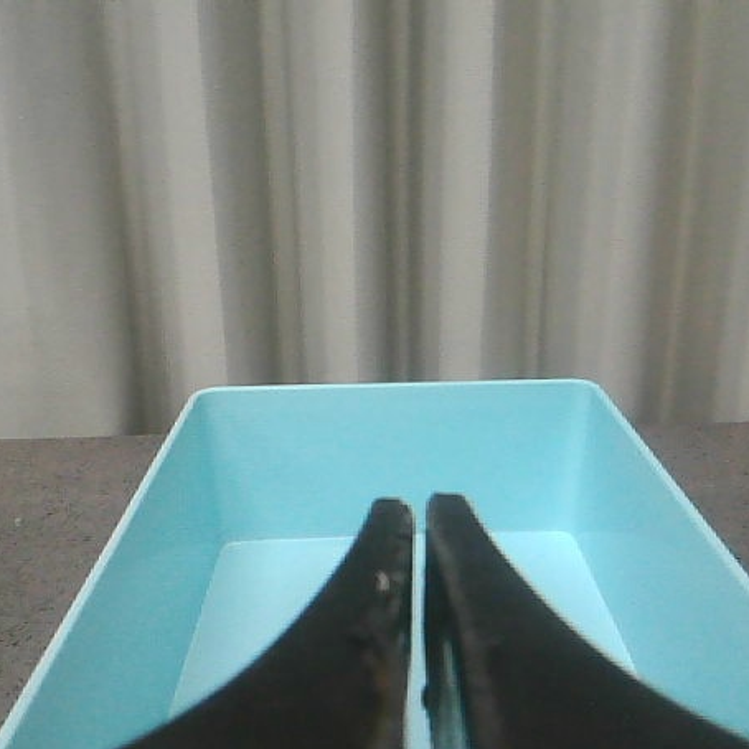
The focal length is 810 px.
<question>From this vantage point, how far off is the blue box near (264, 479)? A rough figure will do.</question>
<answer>49 centimetres</answer>
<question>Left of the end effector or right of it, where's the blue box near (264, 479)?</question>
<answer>left</answer>
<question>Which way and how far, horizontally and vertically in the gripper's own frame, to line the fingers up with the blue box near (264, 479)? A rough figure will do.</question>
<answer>left by 9 centimetres, down by 17 centimetres</answer>
